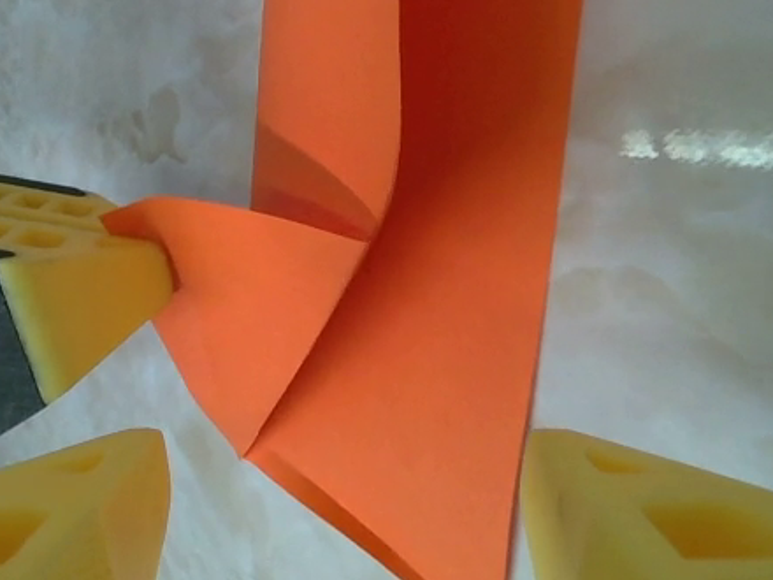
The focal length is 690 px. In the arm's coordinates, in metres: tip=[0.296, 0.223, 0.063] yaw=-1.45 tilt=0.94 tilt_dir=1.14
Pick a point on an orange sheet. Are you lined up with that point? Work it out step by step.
Orange sheet: at (352, 320)
Where the gripper would land if lowered straight down: (568, 386)
Offset right in the image ≈ -0.060 m
Offset up in the image ≈ 0.004 m
Image right, in the arm's axes = (cos(yaw), sin(yaw)) = (cos(-1.45), sin(-1.45)) = (0.121, -0.993)
Image up, in the arm's axes = (-sin(yaw), cos(yaw)) = (0.993, 0.121)
Move = offset right × image right + offset up × image up = -0.060 × (0.121, -0.993) + 0.004 × (0.993, 0.121) = (-0.003, 0.060) m
Goal = tip + move = (0.296, 0.223) + (-0.003, 0.060) = (0.293, 0.283) m
Distance to move = √((-0.003)² + 0.060²) = 0.060 m
Lined up (within 0.02 m)? 0.060 ≥ 0.02, so no
